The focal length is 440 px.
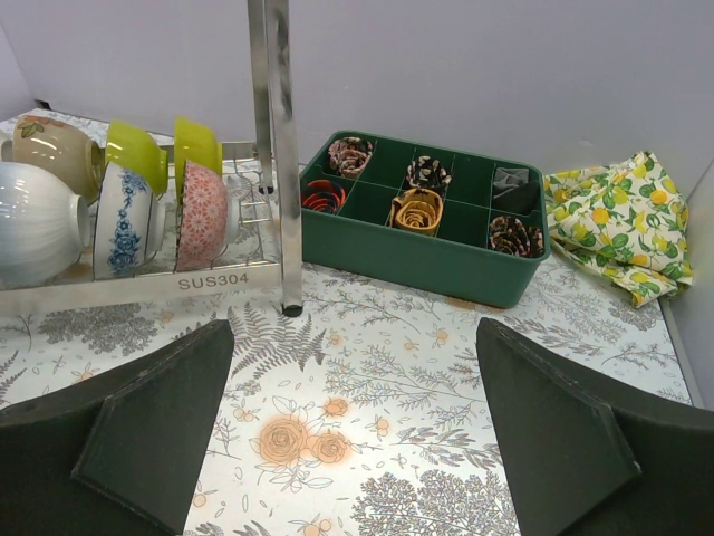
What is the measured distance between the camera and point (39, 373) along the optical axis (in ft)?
1.325

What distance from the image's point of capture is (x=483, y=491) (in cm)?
35.5

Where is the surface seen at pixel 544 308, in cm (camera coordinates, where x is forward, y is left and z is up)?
(52.5, -22.5, -4.3)

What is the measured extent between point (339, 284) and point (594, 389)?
44.9 cm

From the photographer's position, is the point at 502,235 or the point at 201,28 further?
the point at 201,28

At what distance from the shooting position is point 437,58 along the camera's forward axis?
62.8cm

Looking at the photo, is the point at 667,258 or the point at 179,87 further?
the point at 179,87

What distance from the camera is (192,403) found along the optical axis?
0.372 feet

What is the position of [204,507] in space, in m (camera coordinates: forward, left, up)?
(0.329, 0.116, -0.178)

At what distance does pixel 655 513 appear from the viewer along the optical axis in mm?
63

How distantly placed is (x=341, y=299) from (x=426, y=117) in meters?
0.350

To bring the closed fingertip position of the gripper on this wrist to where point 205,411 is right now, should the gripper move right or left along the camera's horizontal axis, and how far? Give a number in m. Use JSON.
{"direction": "left", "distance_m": 0.041}

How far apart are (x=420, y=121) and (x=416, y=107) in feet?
0.072

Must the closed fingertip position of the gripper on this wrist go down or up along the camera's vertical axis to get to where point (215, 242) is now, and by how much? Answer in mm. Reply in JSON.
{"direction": "up", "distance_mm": 49}

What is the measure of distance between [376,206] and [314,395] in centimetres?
28.8

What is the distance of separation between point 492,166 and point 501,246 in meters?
0.159

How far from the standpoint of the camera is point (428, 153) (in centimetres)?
64.6

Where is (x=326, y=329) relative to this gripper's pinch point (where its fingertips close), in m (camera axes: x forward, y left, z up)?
(0.324, 0.032, -0.042)

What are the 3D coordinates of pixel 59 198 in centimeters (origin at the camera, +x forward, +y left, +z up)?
(40.4, 27.8, 7.0)

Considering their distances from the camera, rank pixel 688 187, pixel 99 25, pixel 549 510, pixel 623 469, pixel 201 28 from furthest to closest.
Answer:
pixel 99 25 > pixel 201 28 > pixel 688 187 > pixel 549 510 > pixel 623 469

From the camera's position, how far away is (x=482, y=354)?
14.2 cm

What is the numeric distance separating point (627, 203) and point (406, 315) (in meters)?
0.342

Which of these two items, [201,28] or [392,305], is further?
[201,28]

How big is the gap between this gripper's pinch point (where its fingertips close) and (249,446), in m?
0.269

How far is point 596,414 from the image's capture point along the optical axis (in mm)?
74

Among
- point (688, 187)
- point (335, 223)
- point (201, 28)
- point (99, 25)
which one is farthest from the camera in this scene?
point (99, 25)

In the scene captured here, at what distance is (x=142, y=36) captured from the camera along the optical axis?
0.726 meters
